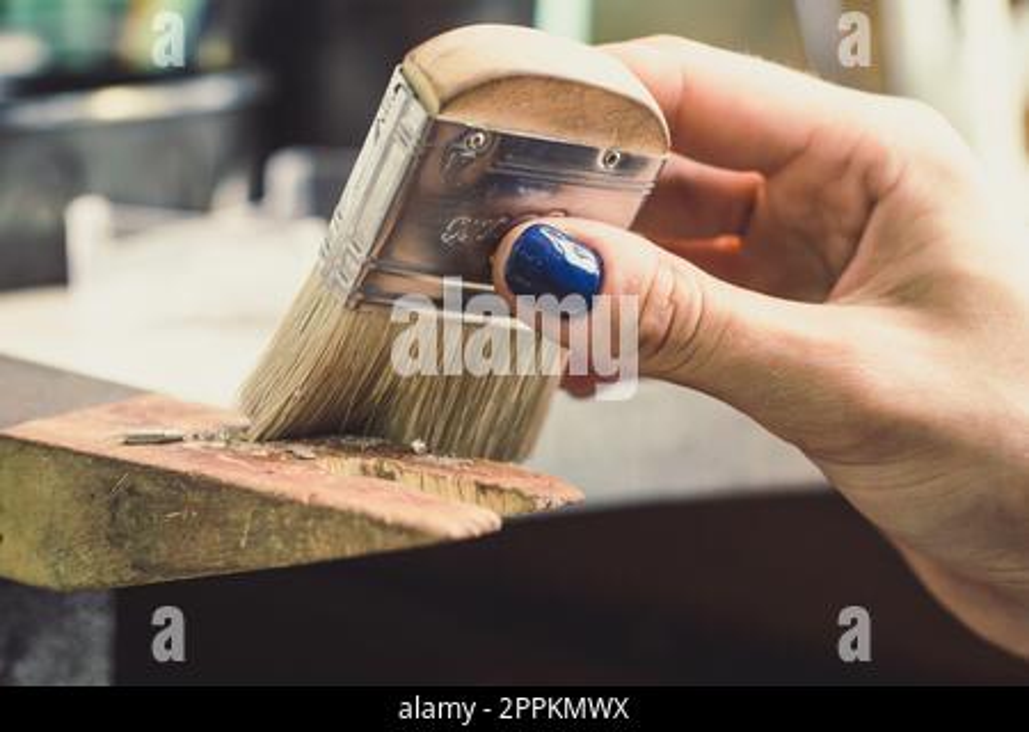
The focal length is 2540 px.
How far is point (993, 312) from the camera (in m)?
0.50
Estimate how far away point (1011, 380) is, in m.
0.50
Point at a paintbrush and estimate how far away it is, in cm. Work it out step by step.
Pixel: (447, 236)
Edge pixels: (337, 433), (579, 44)
Apparent size = √((579 - 337)² + (433 - 44)²) = 458 px
True size ≈ 8.2 cm
Depth = focal length · true size / apparent size = 2540 · 8.2 / 458 = 45.5 cm
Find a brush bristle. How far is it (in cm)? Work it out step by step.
Pixel: (387, 401)
Edge pixels: (259, 364), (547, 403)
Apparent size = √((547 - 259)² + (403 - 364)²) = 291 px
True size ≈ 5.6 cm
Depth = focal length · true size / apparent size = 2540 · 5.6 / 291 = 48.9 cm
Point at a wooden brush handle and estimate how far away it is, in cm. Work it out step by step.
Pixel: (536, 88)
Edge pixels: (405, 58), (664, 120)
Apparent size = √((664 - 405)² + (120 - 58)²) = 266 px
True size ≈ 4.6 cm
Depth = focal length · true size / apparent size = 2540 · 4.6 / 266 = 43.9 cm
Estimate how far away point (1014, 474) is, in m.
0.51
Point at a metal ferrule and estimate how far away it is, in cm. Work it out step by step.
Pixel: (458, 202)
Edge pixels: (330, 229), (659, 156)
Apparent size = √((659 - 330)² + (229 - 156)²) = 337 px
True size ≈ 6.0 cm
Depth = focal length · true size / apparent size = 2540 · 6.0 / 337 = 45.2 cm
